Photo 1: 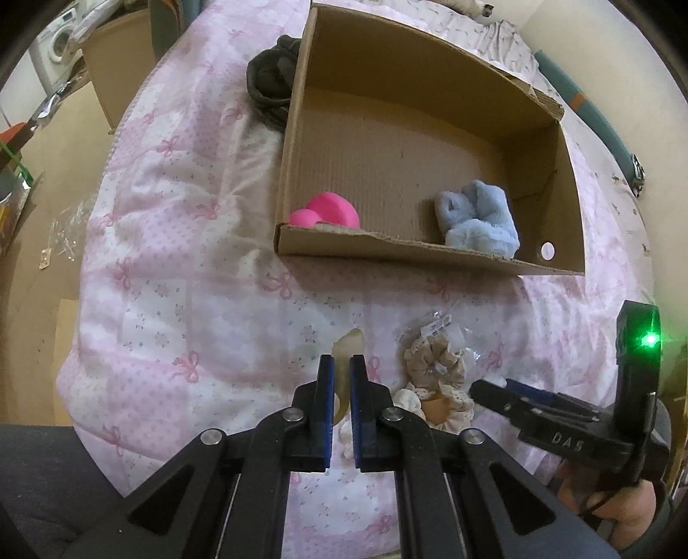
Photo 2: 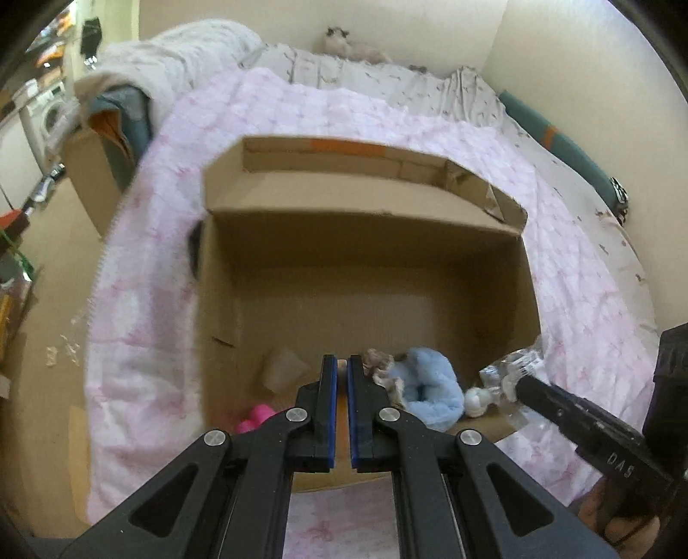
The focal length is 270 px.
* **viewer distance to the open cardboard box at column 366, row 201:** 20 cm
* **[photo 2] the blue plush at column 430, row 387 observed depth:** 21 cm
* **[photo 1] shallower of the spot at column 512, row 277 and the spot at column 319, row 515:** the spot at column 319, row 515
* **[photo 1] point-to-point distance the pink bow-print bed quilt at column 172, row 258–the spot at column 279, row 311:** 9 cm
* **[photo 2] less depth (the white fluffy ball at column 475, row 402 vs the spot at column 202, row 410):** the spot at column 202, row 410
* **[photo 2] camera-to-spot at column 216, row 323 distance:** 17 cm
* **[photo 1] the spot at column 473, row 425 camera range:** 19 cm
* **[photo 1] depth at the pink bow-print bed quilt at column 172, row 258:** 16 cm
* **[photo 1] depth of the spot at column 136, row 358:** 14 cm
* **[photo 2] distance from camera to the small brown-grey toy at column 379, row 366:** 24 cm
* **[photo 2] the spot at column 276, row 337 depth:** 24 cm
